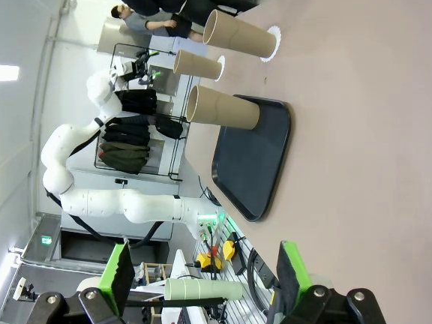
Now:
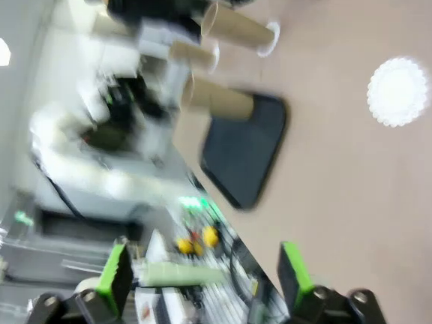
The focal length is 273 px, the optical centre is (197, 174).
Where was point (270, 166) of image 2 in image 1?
[279, 173]
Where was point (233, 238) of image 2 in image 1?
[250, 250]
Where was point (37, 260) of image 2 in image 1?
[58, 279]
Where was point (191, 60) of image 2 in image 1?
[197, 69]
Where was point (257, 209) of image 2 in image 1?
[269, 218]
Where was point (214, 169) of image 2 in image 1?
[225, 181]
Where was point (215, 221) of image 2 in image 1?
[232, 234]
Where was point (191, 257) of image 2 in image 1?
[211, 271]
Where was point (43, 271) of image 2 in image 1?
[64, 290]
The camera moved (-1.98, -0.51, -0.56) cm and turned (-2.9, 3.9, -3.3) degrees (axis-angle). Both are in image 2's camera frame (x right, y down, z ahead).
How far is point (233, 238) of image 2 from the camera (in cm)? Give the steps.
Same point in image 1: (250, 250)
Lens distortion: small
With the camera's turn undone = (250, 250) rotated by (2.9, -3.9, 3.3) degrees = (226, 237)
Parallax in x = 226 - 233 = -7 px, too small to triangulate
Depth by eye ~ 87.0 cm
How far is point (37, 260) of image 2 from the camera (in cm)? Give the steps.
Same point in image 1: (58, 279)
Lens distortion: too large to triangulate
Depth by eye ~ 311.9 cm
